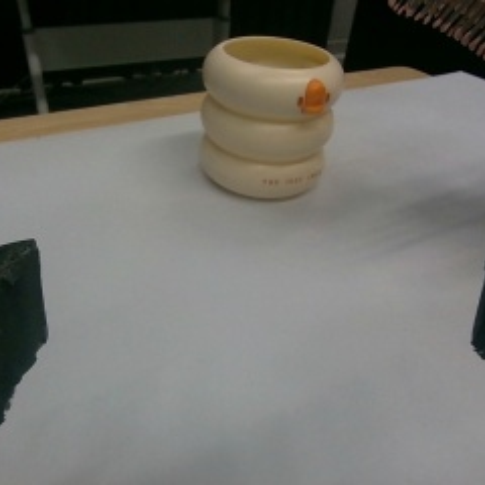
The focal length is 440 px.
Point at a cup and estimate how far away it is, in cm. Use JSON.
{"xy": [271, 116], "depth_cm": 29.5}
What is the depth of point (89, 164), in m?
0.369
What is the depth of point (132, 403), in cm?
20.3
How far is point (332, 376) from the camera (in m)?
0.222
